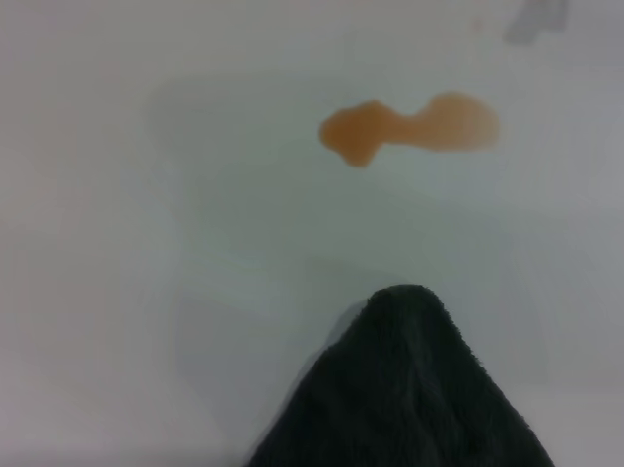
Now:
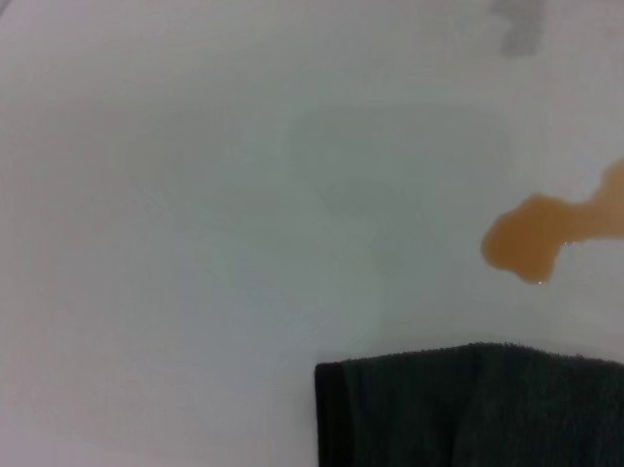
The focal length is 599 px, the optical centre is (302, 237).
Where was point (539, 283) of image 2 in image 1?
[359, 166]
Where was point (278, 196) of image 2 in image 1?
[144, 40]
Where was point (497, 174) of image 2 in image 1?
[347, 76]
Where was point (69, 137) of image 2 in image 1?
out of view
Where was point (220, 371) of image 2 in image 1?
[46, 177]
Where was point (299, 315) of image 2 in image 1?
[139, 146]
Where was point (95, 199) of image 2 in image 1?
out of view
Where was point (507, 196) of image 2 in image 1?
[350, 95]
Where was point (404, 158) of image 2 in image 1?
[272, 41]
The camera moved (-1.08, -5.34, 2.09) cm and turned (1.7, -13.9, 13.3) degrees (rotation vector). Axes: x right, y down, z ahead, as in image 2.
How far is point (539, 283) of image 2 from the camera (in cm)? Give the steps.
In image 1: (359, 166)
Lens distortion: small
Corrected for the turn = (359, 166) rotated by (-1.7, 13.9, -13.3) degrees = (493, 152)
Disparity in y = 152 - 283 = -131 px
Pixels from centre = 152 - 237 = -85 px
Depth = (focal length × move down - pixels from centre × move ahead) / disparity = (599 × (-5.34) - (-85) × 2.09) / (-131) = (-3198.66 - (-177.65)) / (-131) = -3021.01 / (-131) = 23.1 cm
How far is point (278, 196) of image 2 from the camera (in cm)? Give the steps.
In image 1: (144, 40)
Lens distortion: small
Corrected for the turn = (144, 40) rotated by (-1.7, 13.9, -13.3) degrees = (256, 90)
Disparity in y = 90 - 196 = -106 px
Pixels from centre = 90 - 237 = -147 px
Depth = (focal length × move down - pixels from centre × move ahead) / disparity = (599 × (-5.34) - (-147) × 2.09) / (-106) = (-3198.66 - (-307.23)) / (-106) = -2891.43 / (-106) = 27.3 cm
